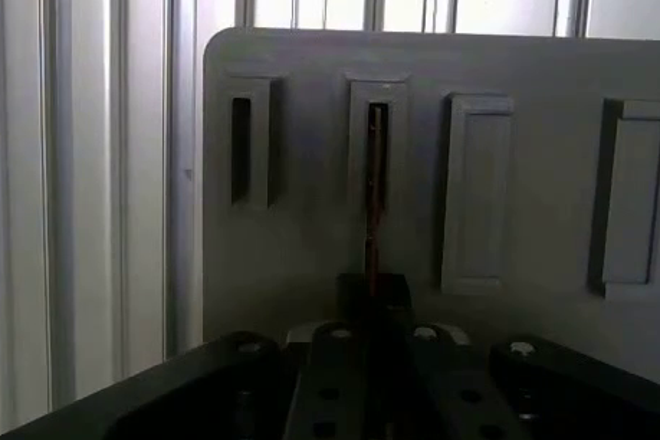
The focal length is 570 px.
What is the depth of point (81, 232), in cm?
18.5
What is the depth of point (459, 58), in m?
0.16
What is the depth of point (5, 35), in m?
0.18
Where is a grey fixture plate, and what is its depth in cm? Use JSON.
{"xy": [564, 170], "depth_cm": 16.6}
